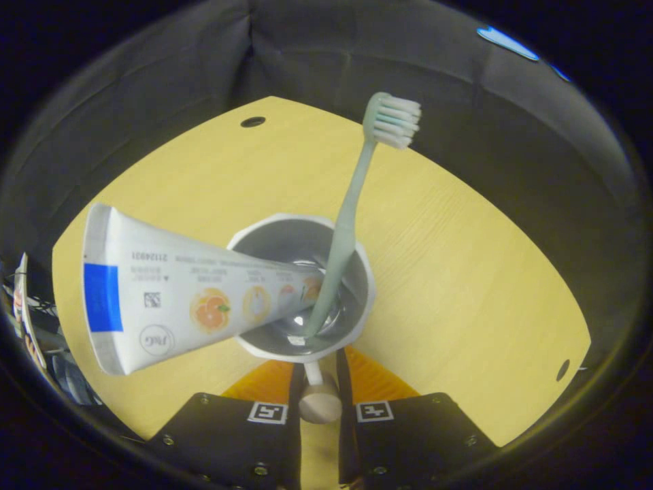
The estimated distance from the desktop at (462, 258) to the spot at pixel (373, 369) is 222 mm.
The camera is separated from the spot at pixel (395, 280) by 238 mm.
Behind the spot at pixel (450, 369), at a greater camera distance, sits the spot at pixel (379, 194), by 110 mm.
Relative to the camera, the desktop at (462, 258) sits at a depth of 252 mm.
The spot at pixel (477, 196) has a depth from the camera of 309 mm.
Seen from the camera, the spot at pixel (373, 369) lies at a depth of 105 mm.
